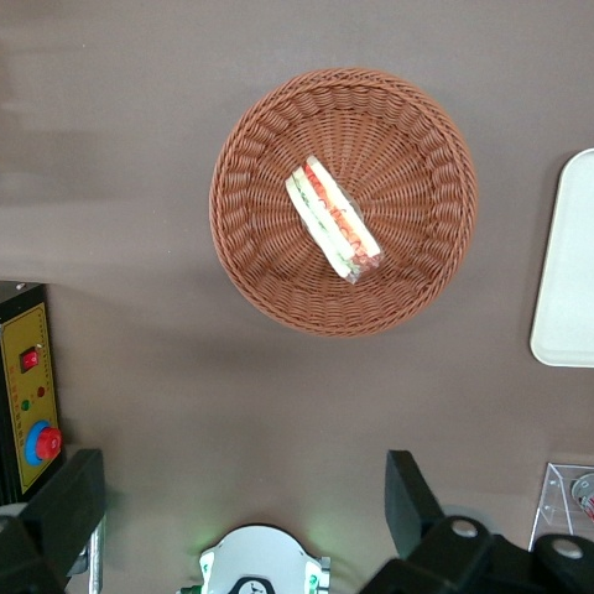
Lit by the same flash from equal distance, which of the sandwich or the basket at [255, 248] would block less of the light?
1. the sandwich
2. the basket
1.
If both were moved onto an empty tray, which would take up more of its surface, the sandwich or the basket at [255, 248]?
1. the basket
2. the sandwich
1.
